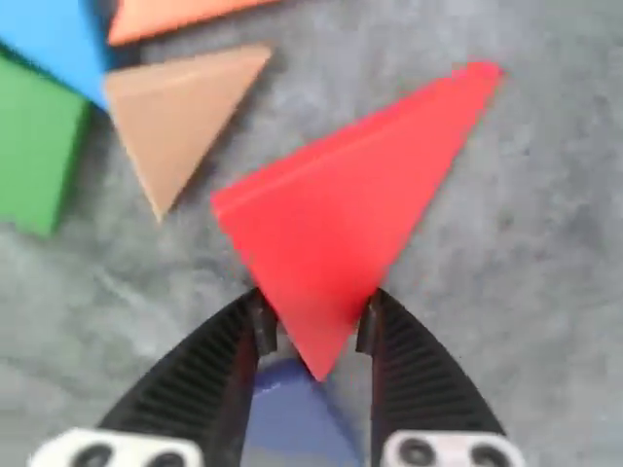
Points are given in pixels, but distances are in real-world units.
- line length the spot at pixel column 587, row 201 to the spot at pixel column 481, row 338: 52mm
- the spot at pixel column 435, row 183 observed depth: 113mm
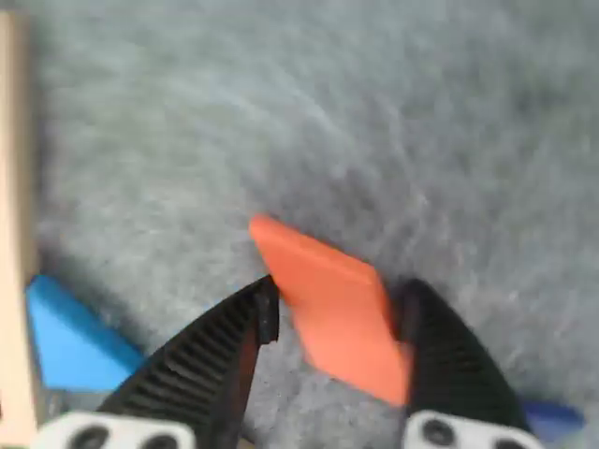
- line length the spot at pixel column 270, row 394 to the spot at pixel column 167, row 105: 94mm
- the spot at pixel column 270, row 394 observed depth: 138mm
